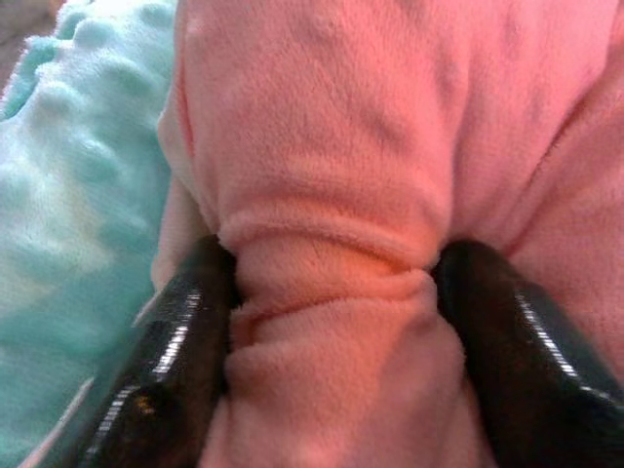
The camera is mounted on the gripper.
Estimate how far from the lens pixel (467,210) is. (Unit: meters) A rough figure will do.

Close to 0.09 m.

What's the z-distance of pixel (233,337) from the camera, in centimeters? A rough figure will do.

Pixel (233,337) sits about 8 cm away.

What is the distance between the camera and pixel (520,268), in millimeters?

I'd say 88 mm.

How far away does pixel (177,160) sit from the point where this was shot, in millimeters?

It's roughly 105 mm from the lens.

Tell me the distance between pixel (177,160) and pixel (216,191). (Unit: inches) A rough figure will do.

Best guess: 1 in.

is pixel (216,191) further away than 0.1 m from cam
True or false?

false

